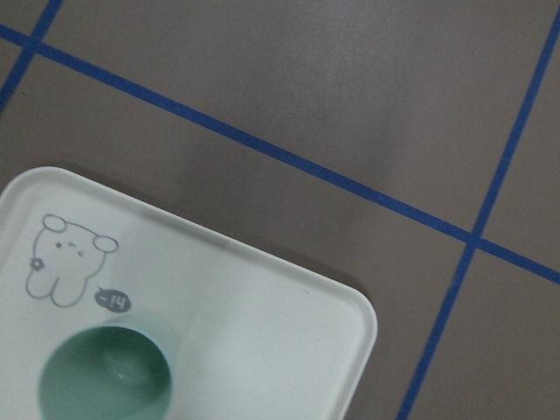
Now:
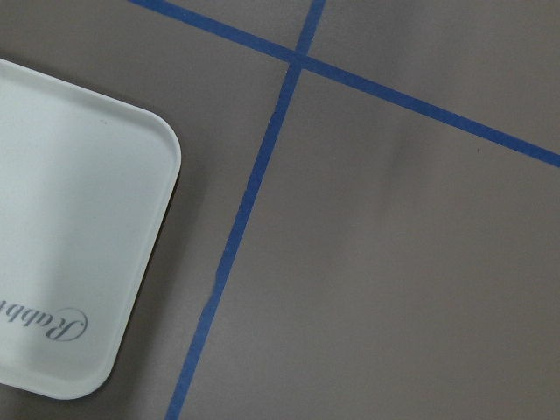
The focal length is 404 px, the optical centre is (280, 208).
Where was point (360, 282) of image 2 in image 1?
out of view
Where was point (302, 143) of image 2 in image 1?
[472, 315]
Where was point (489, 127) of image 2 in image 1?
out of view
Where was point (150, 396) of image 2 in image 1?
out of view
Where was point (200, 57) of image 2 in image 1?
[390, 234]
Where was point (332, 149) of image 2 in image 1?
[498, 321]
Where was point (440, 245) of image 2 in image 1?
out of view
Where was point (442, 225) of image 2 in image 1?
out of view
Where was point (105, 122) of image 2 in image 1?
[306, 291]
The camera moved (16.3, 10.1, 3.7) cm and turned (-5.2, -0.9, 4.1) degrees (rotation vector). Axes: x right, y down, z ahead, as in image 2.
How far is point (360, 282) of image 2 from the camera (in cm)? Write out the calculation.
Match in image 1: out of view, so can't triangulate
Depth by eye: about 33.0 cm
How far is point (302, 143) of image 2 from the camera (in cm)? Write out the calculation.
Match in image 1: (472, 315)
Lens distortion: small
Without the rotation = (472, 315) rotated by (5.2, 0.9, -4.1) degrees = (482, 263)
Parallax in x = 482 - 302 = 180 px
Pixels from centre = 482 - 280 = 202 px
Depth = (focal length * move right - pixels from centre * move ahead) / parallax = (404 * 16.3 - 202 * 3.7) / 180 = (6585.2 - 747.4) / 180 = 5837.8 / 180 = 32.4 cm
